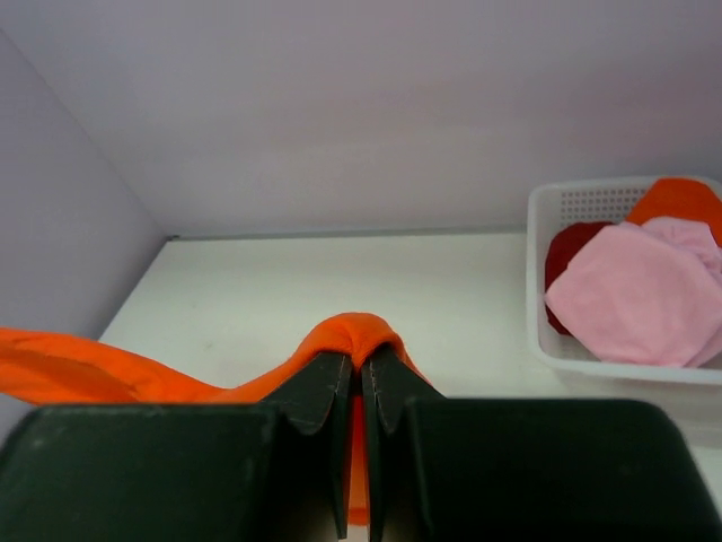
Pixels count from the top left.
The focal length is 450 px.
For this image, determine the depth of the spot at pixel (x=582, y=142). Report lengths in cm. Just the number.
69.8

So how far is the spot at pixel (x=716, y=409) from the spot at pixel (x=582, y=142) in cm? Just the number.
41.2

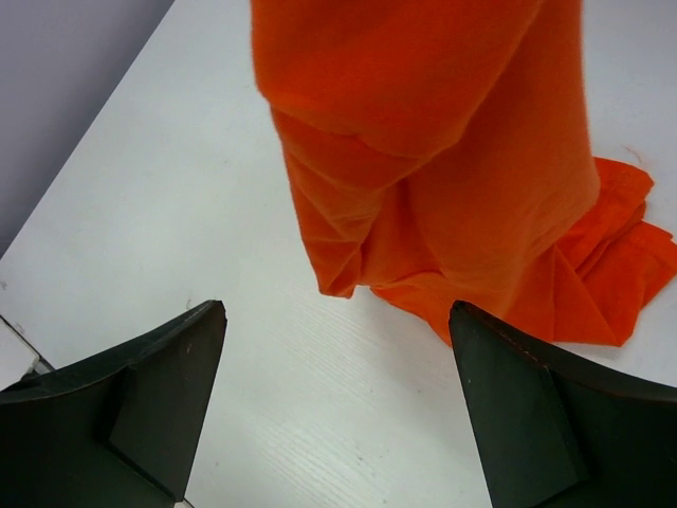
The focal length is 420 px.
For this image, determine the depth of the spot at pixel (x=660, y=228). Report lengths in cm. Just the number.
31.2

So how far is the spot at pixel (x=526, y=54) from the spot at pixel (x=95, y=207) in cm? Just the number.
51.6

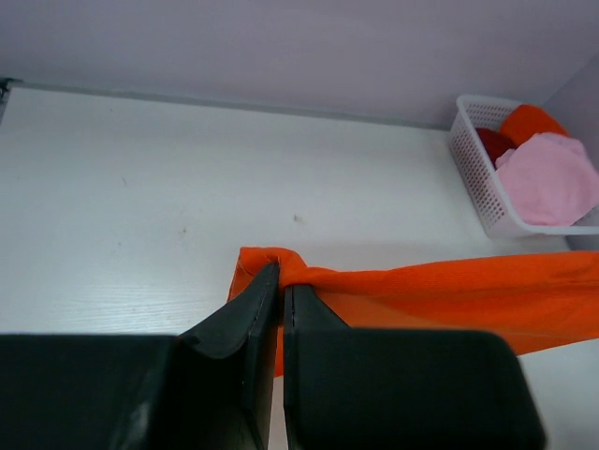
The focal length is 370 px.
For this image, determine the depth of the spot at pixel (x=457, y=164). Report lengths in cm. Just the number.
83.0

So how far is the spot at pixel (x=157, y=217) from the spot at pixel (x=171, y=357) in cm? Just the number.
58.1

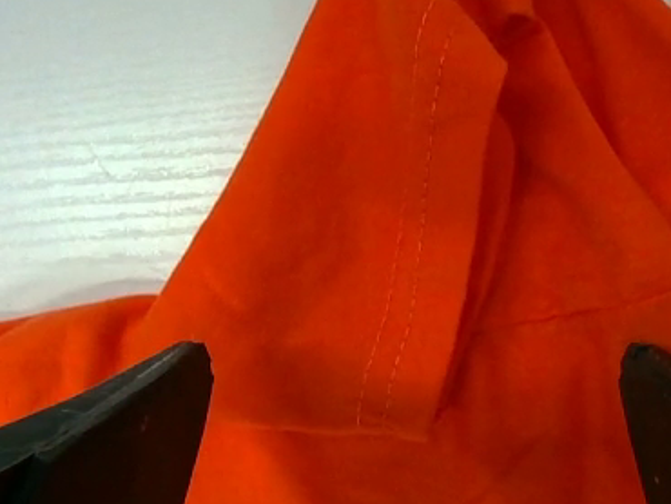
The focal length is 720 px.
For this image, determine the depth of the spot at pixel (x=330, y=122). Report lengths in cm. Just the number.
17.3

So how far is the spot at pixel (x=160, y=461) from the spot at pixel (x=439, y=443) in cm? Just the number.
7.4

